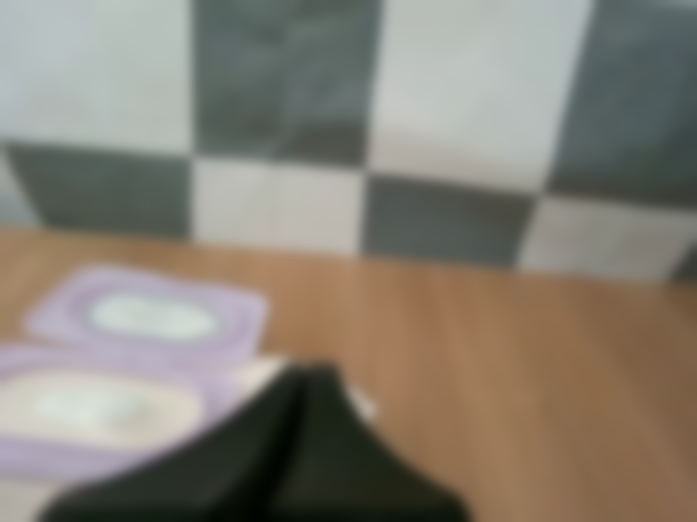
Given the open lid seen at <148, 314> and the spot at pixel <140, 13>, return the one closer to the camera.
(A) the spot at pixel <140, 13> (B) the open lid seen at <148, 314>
B
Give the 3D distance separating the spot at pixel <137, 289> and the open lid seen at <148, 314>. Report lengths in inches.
1.0 inches
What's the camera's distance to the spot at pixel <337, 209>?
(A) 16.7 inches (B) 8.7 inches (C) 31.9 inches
A
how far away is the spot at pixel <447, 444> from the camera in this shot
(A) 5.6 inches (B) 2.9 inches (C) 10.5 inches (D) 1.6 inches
C
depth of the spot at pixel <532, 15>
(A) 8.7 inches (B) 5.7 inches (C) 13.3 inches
C
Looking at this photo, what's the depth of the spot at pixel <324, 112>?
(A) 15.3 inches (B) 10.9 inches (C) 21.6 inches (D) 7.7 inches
A
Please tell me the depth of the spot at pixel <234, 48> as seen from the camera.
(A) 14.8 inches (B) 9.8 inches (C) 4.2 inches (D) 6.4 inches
A
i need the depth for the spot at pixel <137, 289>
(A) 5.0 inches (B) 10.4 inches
B
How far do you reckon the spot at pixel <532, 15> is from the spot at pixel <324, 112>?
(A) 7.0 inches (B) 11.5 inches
A
